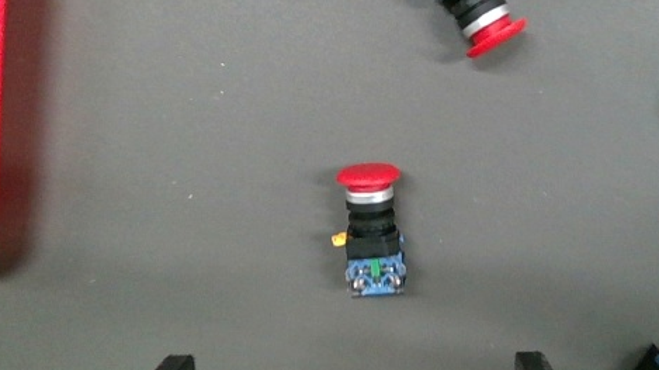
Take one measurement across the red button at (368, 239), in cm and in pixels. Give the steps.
Physical span ≈ 8.0 cm
Endpoints: (363, 163), (373, 294)
Span in pixels = √((373 − 363)² + (294 − 163)²) = 131 px
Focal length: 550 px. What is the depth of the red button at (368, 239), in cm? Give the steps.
Depth = focal length × physical span ÷ span in pixels = 550 × 8.0 ÷ 131 = 33.6 cm
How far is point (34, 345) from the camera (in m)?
0.365
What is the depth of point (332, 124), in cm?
34.0
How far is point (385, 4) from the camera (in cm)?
32.6
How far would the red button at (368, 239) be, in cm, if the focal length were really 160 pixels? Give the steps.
Depth = focal length × physical span ÷ span in pixels = 160 × 8.0 ÷ 131 = 9.8 cm
